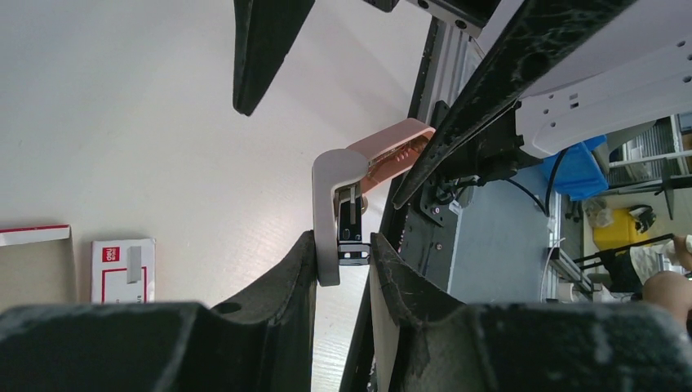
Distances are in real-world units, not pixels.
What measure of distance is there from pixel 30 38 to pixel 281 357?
299mm

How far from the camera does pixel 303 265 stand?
0.341ft

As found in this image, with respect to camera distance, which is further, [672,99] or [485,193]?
[485,193]

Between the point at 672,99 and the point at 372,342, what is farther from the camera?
the point at 372,342

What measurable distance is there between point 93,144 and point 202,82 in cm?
10.3

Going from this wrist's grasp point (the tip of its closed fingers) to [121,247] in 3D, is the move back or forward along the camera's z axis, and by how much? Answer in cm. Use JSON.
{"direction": "forward", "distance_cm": 9.5}

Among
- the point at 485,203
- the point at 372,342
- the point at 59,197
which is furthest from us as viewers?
the point at 485,203

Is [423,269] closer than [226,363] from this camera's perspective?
No

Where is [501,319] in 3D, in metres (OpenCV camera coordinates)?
(0.014, 0.011, 0.033)

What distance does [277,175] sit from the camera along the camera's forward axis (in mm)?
352

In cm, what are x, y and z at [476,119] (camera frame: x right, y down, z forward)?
(4.5, -2.8, 12.4)

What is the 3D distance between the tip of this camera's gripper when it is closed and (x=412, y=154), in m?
0.073

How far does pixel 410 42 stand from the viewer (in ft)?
1.800

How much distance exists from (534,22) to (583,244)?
4.135 metres

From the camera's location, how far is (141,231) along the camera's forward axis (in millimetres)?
264

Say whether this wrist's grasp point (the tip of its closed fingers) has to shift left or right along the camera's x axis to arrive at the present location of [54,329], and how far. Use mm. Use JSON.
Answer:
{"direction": "left", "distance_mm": 25}

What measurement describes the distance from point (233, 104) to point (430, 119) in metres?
0.428

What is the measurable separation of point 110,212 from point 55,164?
0.045m

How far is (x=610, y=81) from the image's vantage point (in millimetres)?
337

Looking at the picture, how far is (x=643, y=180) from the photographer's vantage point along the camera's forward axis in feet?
11.137

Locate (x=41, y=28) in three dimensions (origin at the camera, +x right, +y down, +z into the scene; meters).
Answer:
(-0.210, -0.117, 0.238)

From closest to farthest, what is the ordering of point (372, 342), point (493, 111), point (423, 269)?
1. point (493, 111)
2. point (372, 342)
3. point (423, 269)

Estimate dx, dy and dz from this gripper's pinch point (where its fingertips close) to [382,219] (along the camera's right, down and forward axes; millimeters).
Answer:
(45, 9, 303)

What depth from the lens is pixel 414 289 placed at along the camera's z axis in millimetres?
86

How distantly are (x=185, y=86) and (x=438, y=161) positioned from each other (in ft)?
0.827

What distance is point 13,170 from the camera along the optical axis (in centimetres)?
22.0

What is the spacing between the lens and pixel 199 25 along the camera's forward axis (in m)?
0.315
